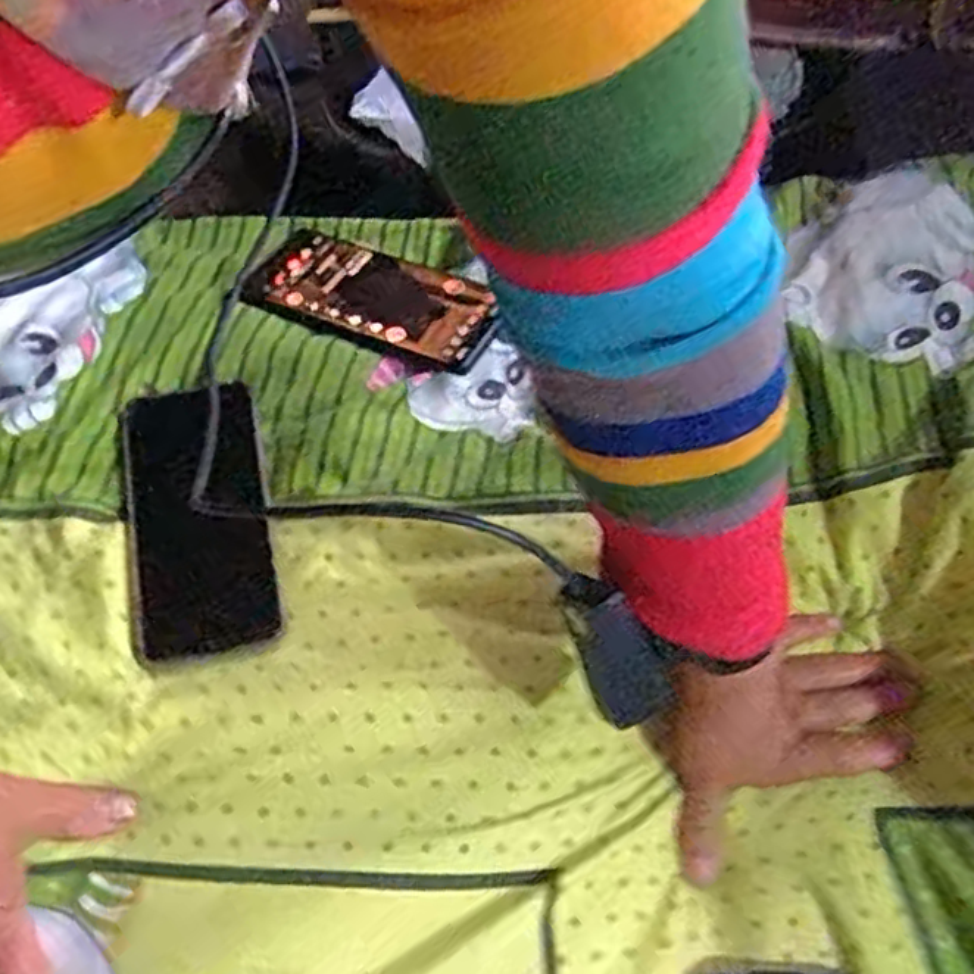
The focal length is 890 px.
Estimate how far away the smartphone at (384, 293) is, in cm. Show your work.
Opposite edges: (256, 267), (490, 341)
Actual span across the line of sight ≈ 15.4 cm
Span in the image = √((490 − 256)² + (341 − 267)²) = 245 px
Distance from the camera = focal length × actual span ÷ span in the image = 890 × 15.4 ÷ 245 = 55.9 cm
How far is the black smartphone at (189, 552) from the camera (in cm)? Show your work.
Opposite edges: (171, 392), (211, 656)
Actual span across the line of sight ≈ 14.7 cm
Span in the image = √((211 − 171)² + (656 − 392)²) = 267 px
Distance from the camera = focal length × actual span ÷ span in the image = 890 × 14.7 ÷ 267 = 49.0 cm
